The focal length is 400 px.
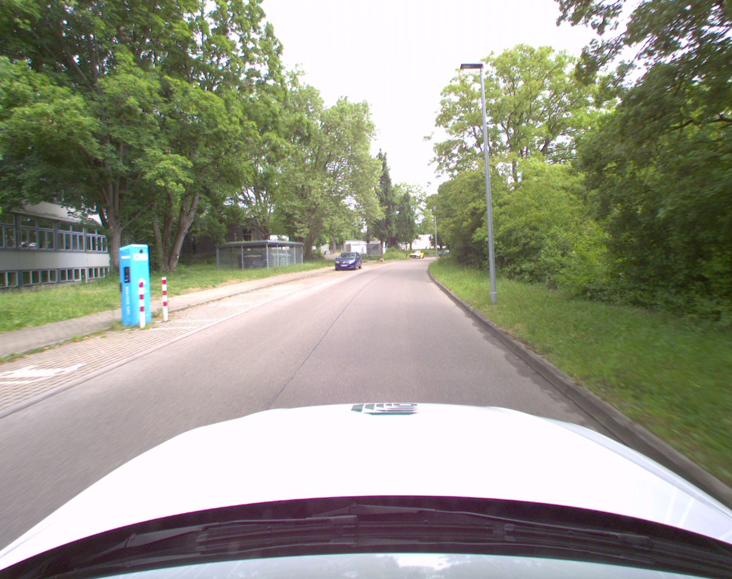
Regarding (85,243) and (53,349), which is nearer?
(53,349)

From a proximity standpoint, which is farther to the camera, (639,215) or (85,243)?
(85,243)

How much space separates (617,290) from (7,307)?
47.4ft

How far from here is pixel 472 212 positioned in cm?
2044

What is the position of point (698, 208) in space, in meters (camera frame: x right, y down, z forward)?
(6.21, -1.48, 7.23)

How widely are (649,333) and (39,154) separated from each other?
22.0m

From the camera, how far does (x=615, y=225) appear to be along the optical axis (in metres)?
8.61

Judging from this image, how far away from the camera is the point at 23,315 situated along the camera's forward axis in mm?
9952

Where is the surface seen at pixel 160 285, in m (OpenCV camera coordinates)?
(-4.59, -0.11, 9.28)

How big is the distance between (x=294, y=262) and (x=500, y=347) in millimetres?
33301

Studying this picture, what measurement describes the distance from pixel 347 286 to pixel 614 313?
12064mm

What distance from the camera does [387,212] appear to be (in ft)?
166

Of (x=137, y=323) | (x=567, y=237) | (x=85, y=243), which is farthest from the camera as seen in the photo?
(x=85, y=243)

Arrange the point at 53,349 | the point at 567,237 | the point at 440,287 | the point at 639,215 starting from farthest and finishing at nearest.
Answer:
the point at 440,287 → the point at 567,237 → the point at 639,215 → the point at 53,349

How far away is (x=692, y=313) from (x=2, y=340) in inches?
496

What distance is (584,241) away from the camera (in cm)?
1275

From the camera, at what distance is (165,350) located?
6.93 m

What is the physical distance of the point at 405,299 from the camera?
42.7 feet

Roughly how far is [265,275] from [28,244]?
18.3m

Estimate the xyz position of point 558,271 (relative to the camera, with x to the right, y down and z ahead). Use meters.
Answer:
(5.46, -0.51, 11.29)

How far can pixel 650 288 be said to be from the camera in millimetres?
8447

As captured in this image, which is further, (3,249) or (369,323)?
(3,249)

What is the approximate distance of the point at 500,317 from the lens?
7.92 metres
